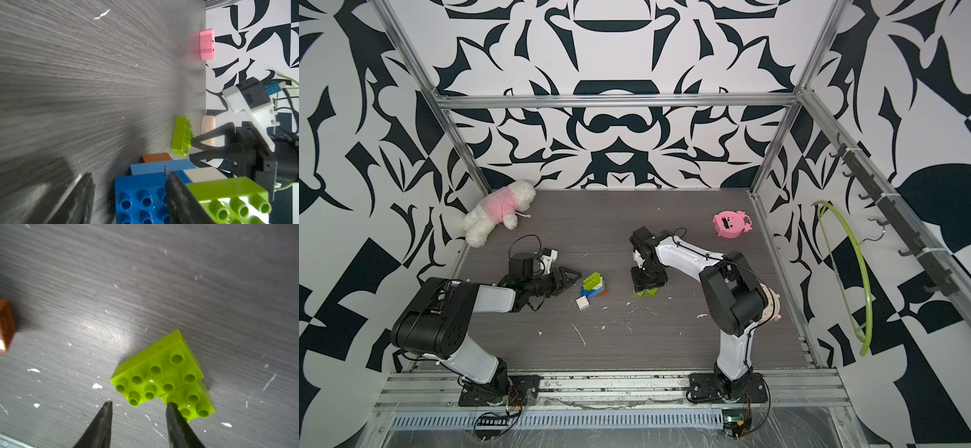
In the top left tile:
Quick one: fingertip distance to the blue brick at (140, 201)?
30 millimeters

